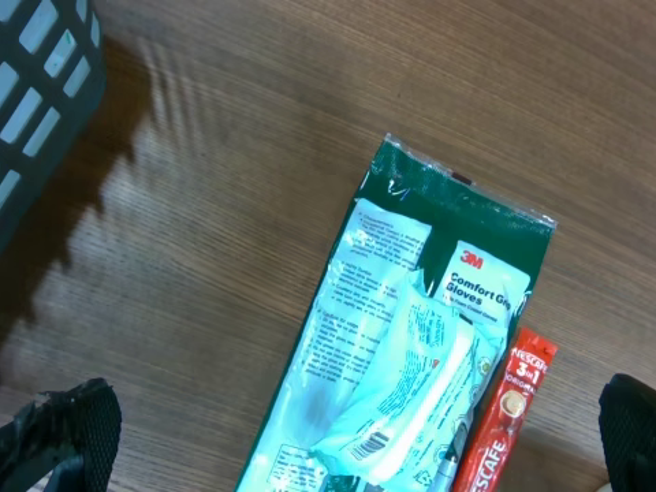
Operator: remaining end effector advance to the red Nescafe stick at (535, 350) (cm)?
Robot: 17.2 cm
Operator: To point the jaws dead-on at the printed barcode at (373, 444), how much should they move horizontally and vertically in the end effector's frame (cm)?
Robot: right by 0.3 cm, down by 13.0 cm
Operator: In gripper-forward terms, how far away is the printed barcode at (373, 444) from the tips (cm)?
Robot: 9.8 cm
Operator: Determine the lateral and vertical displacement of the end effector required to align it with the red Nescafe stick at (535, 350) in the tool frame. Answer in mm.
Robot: right by 114 mm, down by 126 mm
